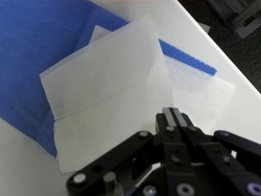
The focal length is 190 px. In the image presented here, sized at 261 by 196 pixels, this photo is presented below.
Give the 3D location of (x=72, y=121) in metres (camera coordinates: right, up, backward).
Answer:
(-0.092, -0.036, -0.297)

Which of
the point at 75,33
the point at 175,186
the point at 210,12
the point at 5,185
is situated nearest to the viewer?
the point at 175,186

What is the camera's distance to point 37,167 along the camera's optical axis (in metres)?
0.34

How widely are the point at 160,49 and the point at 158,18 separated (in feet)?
0.13

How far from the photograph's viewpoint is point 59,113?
0.30 metres

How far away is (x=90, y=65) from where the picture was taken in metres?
0.26

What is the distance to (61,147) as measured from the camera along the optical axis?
309 mm

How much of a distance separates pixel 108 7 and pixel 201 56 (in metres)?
0.14

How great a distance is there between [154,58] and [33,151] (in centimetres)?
27.0

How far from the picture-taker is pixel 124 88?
26.2cm

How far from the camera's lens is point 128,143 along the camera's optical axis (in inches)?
4.32

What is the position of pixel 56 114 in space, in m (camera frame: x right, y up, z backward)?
(-0.119, -0.027, -0.300)

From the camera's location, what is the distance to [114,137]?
27.3 cm

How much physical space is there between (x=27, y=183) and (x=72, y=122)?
0.567 feet

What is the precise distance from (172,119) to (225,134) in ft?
0.13

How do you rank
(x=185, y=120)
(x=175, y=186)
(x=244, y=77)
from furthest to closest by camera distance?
(x=244, y=77), (x=185, y=120), (x=175, y=186)

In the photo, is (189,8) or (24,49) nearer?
(24,49)

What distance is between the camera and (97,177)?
3.32 inches

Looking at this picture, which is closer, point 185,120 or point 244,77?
point 185,120

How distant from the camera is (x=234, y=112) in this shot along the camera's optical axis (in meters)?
0.23

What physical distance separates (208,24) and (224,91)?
0.94 metres

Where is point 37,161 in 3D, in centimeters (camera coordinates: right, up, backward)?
(-16.8, -11.6, -34.1)

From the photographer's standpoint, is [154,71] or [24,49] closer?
[154,71]
